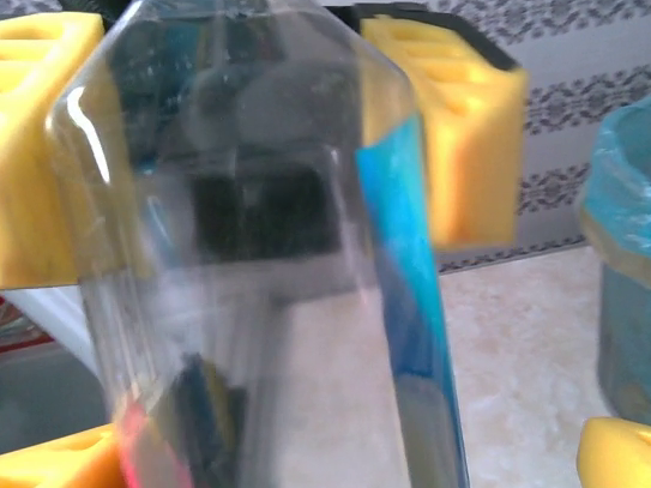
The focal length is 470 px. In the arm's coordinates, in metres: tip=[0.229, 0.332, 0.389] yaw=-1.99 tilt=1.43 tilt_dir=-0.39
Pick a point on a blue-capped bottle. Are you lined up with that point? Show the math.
Blue-capped bottle: at (234, 139)
Going straight down, the gripper lands at: (372, 443)
Gap right in the picture: about -0.006 m
Gap up in the picture: about -0.001 m
Picture right, in the arm's axes = (cos(yaw), sin(yaw)) = (cos(-1.99), sin(-1.99)) = (-0.407, -0.913)
Picture up, in the arm's axes = (-sin(yaw), cos(yaw)) = (0.913, -0.407)
Move = gap right * picture right + gap up * picture up = -0.006 * (-0.407, -0.913) + (-0.001) * (0.913, -0.407) = (0.002, 0.006) m
New position = tip + move = (0.229, 0.332) + (0.002, 0.006) = (0.231, 0.338) m
Distance to move = sqrt(0.002^2 + 0.006^2) = 0.006 m
Lined up (within 0.02 m)? 0.006 < 0.02, so yes
